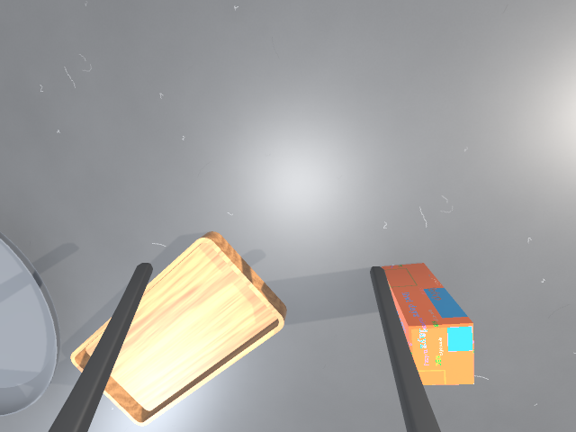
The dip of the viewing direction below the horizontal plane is 74 degrees.
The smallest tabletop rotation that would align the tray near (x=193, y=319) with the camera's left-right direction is 42 degrees.
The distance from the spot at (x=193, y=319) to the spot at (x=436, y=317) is 151 millimeters.
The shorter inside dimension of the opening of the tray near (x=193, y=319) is 69 millimeters.
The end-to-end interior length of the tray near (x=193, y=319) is 141 millimeters.
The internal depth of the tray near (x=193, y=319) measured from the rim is 10 millimeters.
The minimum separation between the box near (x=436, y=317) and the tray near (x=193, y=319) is 62 millimeters.
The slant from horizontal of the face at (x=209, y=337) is 0 degrees.
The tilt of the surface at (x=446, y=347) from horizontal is 0 degrees.
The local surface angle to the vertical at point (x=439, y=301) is 0 degrees.
